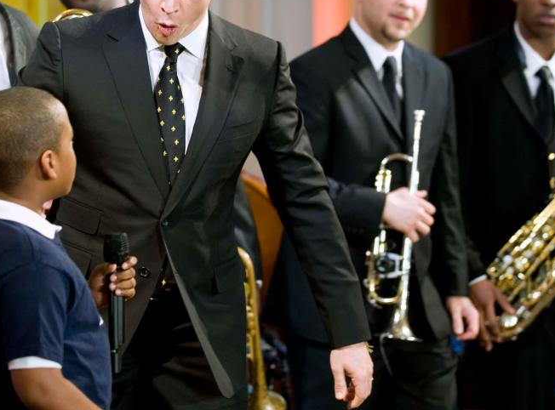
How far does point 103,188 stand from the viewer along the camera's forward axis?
17.3ft

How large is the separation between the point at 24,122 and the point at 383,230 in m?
2.71

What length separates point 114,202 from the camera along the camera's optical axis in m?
5.24

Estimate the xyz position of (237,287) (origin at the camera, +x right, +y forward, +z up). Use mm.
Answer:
(-91, 5522, -191)

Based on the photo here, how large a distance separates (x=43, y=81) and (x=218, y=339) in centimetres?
70

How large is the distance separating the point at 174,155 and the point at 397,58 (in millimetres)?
2296

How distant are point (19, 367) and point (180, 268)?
39.5 inches

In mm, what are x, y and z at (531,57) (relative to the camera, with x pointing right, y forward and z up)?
(879, 8316, 511)

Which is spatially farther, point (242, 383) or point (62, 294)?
point (242, 383)

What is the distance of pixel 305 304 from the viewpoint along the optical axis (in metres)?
7.21

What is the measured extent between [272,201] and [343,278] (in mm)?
343

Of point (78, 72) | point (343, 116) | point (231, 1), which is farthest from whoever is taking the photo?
point (231, 1)

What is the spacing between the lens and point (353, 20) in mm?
7566

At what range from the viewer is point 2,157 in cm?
451

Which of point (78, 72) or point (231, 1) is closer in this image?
point (78, 72)

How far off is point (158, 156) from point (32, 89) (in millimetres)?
551

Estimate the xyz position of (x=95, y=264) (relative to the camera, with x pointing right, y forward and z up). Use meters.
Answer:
(-0.39, 5.20, -0.13)

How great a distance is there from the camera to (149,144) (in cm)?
521

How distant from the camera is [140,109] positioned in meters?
5.23

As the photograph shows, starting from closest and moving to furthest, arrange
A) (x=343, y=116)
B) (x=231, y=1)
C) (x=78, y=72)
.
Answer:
(x=78, y=72) < (x=343, y=116) < (x=231, y=1)

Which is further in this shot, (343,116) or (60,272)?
(343,116)

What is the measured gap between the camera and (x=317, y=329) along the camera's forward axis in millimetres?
7167

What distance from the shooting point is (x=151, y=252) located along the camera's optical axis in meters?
5.21
